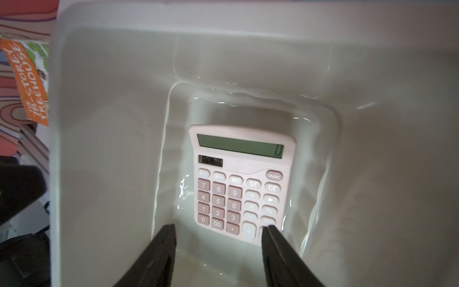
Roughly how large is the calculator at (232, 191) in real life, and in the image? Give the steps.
Actual span ≈ 13.8 cm
Opposite edges: (225, 235), (244, 127)
Span in the image = √((244 − 225)² + (235 − 127)²) = 110 px
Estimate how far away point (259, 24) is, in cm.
6.7
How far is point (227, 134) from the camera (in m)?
0.177
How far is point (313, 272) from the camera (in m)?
0.204
